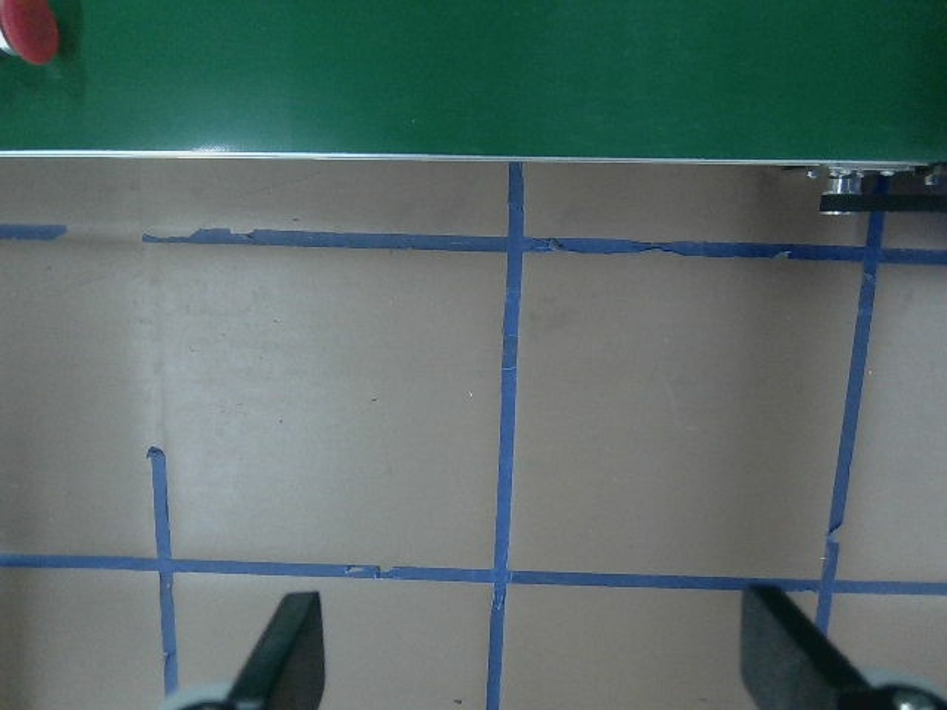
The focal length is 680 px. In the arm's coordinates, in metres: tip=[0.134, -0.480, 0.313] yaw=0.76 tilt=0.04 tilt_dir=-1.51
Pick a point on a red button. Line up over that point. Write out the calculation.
Red button: pixel (31, 30)
Going straight down, the gripper lands at: (505, 384)
Error right in the image: about -0.249 m
Error up in the image: about 0.209 m
Image right, in the arm's axes = (cos(yaw), sin(yaw)) = (cos(0.76), sin(0.76)) = (0.725, 0.689)
Image up, in the arm's axes = (-sin(yaw), cos(yaw)) = (-0.689, 0.725)
Move = error right * image right + error up * image up = -0.249 * (0.725, 0.689) + 0.209 * (-0.689, 0.725) = (-0.325, -0.020) m
Target = tip + move = (0.134, -0.480) + (-0.325, -0.020) = (-0.191, -0.500) m
Distance to move = sqrt((-0.325)^2 + (-0.020)^2) = 0.326 m
Lined up before moving (within 0.02 m)? 0.326 >= 0.02, so no
